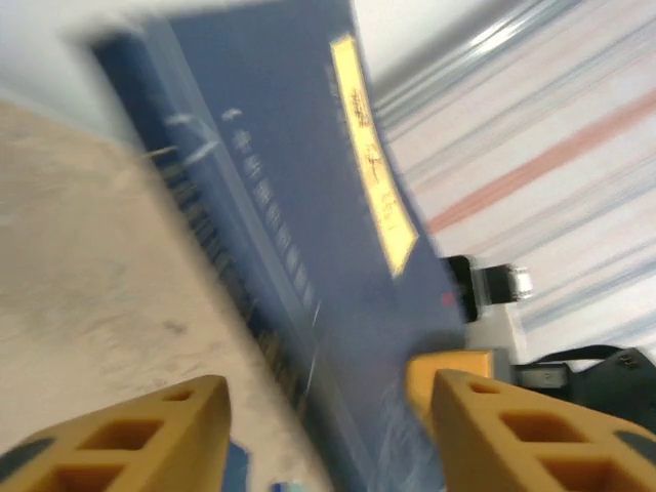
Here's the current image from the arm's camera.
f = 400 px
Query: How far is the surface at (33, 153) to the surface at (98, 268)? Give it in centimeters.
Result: Approximately 14.2 centimetres.
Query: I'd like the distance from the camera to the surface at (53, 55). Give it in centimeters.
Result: Around 48.2 centimetres.
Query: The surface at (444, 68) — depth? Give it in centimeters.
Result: Somewhere near 75.1 centimetres.
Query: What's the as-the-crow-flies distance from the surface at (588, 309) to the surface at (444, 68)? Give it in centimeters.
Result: About 49.5 centimetres.
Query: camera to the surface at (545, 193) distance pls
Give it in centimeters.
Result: Approximately 68.4 centimetres.
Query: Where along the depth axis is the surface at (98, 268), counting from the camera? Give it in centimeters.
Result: About 41.7 centimetres from the camera.
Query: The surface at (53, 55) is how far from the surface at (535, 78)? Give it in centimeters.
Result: Roughly 73.6 centimetres.
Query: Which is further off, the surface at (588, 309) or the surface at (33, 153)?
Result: The surface at (588, 309).
